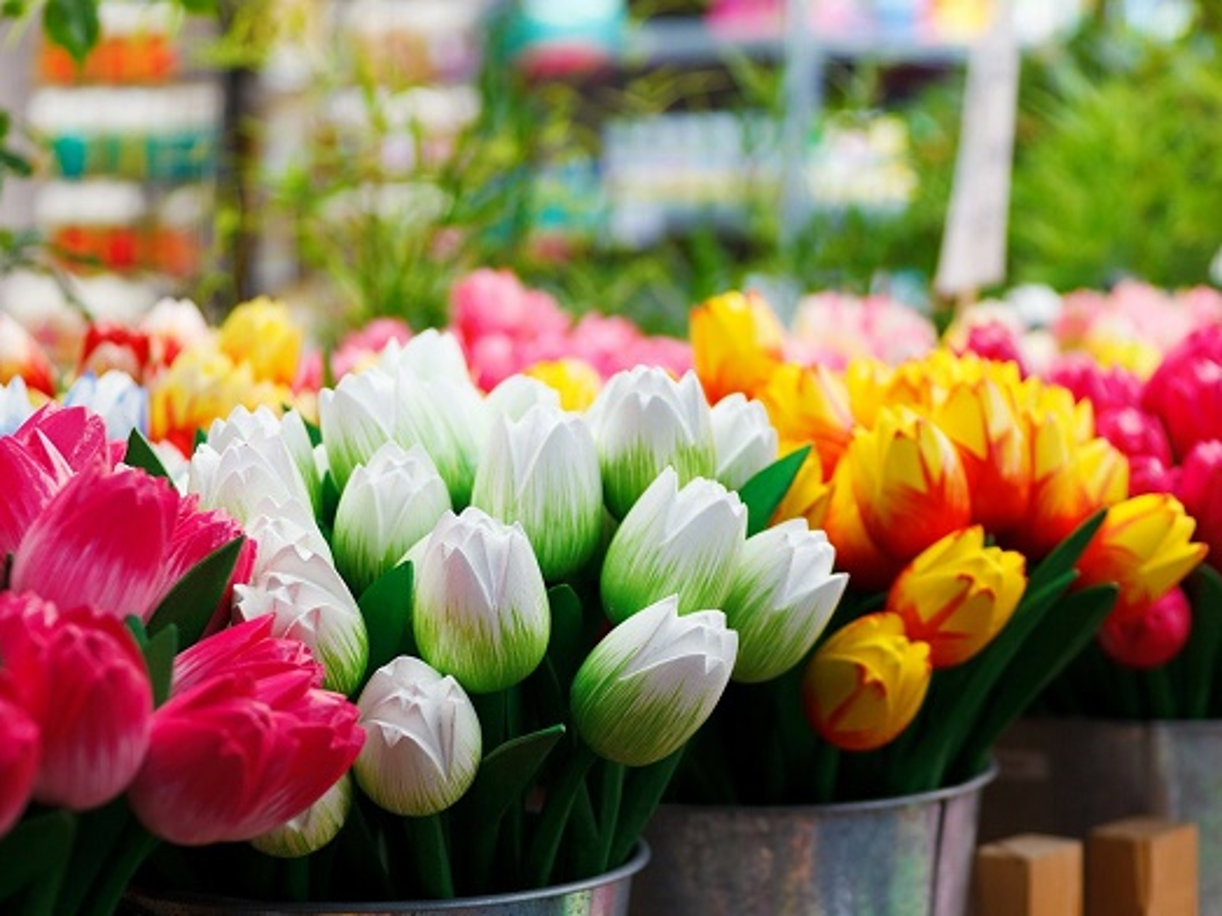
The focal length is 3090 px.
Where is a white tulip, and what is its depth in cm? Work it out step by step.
Location: (480, 601)
Opposite edges: (466, 510), (494, 690)
Apparent size = √((494 − 466)² + (690 − 510)²) = 182 px
Real size ≈ 6.2 cm
Distance from the camera = focal length × real size ÷ apparent size = 3090 × 6.2 ÷ 182 = 105.3 cm
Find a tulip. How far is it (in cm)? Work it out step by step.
Location: (241, 758)
Opposite edges: (129, 802), (353, 713)
Apparent size = √((353 − 129)² + (802 − 713)²) = 241 px
Real size ≈ 7.1 cm
Distance from the camera = focal length × real size ÷ apparent size = 3090 × 7.1 ÷ 241 = 91.0 cm
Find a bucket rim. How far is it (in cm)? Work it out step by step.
Location: (403, 905)
Opposite edges: (141, 900), (646, 863)
Apparent size = √((646 − 141)² + (900 − 863)²) = 506 px
Real size ≈ 17.5 cm
Distance from the camera = focal length × real size ÷ apparent size = 3090 × 17.5 ÷ 506 = 106.9 cm
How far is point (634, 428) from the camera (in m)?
1.175
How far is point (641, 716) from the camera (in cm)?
106.8
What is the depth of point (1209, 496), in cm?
144.4
